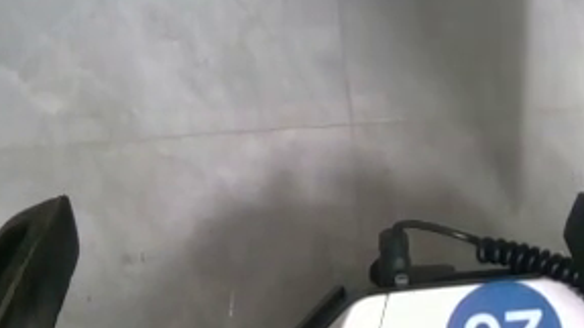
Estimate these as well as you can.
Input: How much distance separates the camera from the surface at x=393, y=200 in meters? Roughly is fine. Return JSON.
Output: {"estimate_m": 0.78}
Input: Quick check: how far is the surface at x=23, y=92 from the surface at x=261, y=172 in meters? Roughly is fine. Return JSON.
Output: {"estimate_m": 0.28}
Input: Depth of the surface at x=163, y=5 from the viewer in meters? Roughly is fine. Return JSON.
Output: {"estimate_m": 0.77}
